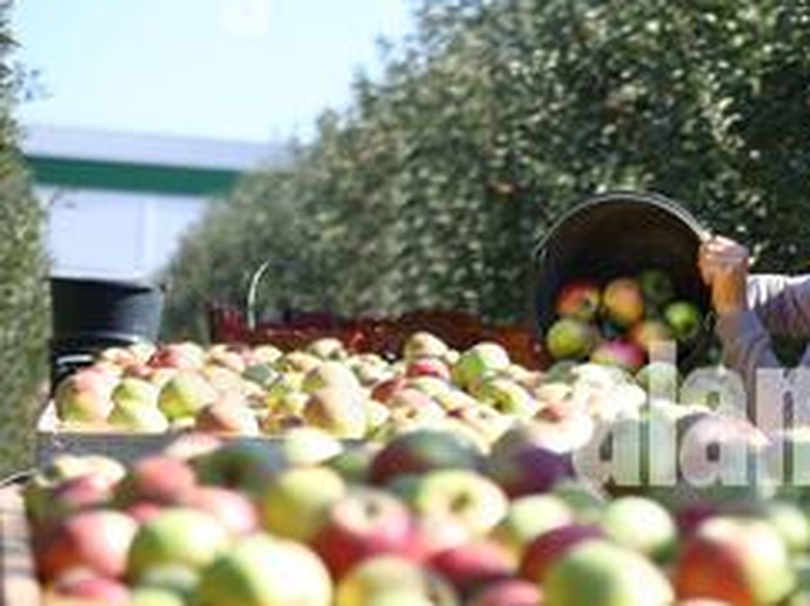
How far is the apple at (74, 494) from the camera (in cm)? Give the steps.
Opposite edges: (25, 503), (124, 468)
Actual size ≈ 12.0 cm
Size in pixels = √((124 − 25)² + (503 − 468)²) = 105 px
Focal length ≈ 4180 px
Depth = focal length × actual size ÷ size in pixels = 4180 × 12.0 ÷ 105 = 477.7 cm
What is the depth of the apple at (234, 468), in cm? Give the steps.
Opposite edges: (194, 466), (287, 461)
Actual size ≈ 10.9 cm
Size in pixels = √((287 − 194)² + (466 − 461)²) = 93 px
Depth = focal length × actual size ÷ size in pixels = 4180 × 10.9 ÷ 93 = 489.9 cm
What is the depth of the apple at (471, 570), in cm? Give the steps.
Opposite edges: (426, 562), (517, 571)
Actual size ≈ 9.0 cm
Size in pixels = √((517 − 426)² + (571 − 562)²) = 91 px
Depth = focal length × actual size ÷ size in pixels = 4180 × 9.0 ÷ 91 = 413.4 cm
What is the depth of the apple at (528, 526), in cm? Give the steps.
Opposite edges: (497, 539), (561, 499)
Actual size ≈ 8.0 cm
Size in pixels = √((561 − 497)² + (539 − 499)²) = 75 px
Depth = focal length × actual size ÷ size in pixels = 4180 × 8.0 ÷ 75 = 445.9 cm
